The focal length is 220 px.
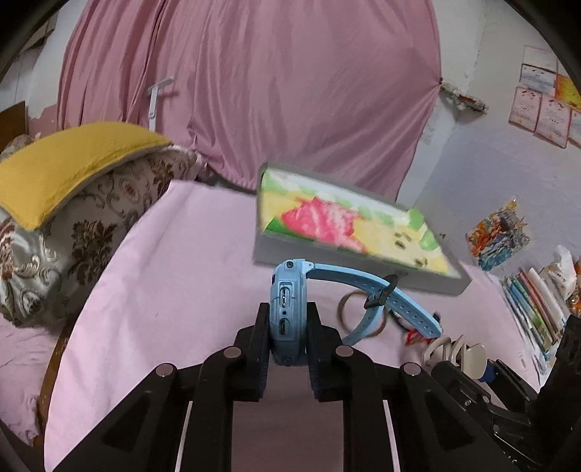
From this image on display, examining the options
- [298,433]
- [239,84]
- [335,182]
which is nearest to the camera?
[298,433]

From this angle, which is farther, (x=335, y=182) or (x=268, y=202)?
(x=335, y=182)

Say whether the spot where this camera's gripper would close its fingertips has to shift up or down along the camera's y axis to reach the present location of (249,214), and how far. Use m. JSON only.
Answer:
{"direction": "up", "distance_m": 0.084}

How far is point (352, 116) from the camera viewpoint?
983 mm

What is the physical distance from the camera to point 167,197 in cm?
24.8

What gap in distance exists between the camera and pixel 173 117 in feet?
3.106

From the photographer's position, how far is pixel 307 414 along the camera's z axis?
0.396 ft

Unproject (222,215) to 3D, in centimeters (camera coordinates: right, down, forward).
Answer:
(-7.7, -4.4, 25.8)

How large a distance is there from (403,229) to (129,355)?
477 mm

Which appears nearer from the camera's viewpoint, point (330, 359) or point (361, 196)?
point (330, 359)

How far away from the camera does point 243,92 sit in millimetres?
910

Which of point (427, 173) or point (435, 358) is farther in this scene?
point (427, 173)

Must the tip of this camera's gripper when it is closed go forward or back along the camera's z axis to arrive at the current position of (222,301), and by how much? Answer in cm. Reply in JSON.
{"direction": "forward", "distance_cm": 3.9}

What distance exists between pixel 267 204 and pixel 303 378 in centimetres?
22.8

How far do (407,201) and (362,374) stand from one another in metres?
1.530

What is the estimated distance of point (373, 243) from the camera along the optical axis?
31.4 cm

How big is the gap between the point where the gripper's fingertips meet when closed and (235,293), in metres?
0.065

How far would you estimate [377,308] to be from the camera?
0.419 feet

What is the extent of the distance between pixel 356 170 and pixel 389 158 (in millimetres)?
219

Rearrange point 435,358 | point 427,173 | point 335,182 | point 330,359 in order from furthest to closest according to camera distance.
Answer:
point 427,173, point 335,182, point 435,358, point 330,359

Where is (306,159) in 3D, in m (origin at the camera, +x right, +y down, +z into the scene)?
(0.108, -0.513, 1.160)

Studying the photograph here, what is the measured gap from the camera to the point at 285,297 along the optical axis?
4.12 inches

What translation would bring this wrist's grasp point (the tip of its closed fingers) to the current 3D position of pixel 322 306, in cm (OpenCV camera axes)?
(3.3, 1.4, 6.6)

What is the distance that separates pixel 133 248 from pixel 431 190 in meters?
1.530

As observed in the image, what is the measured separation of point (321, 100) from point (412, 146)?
592mm

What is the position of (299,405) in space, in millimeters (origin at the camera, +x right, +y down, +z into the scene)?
(8, 102, 125)

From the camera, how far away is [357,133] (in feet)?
3.437
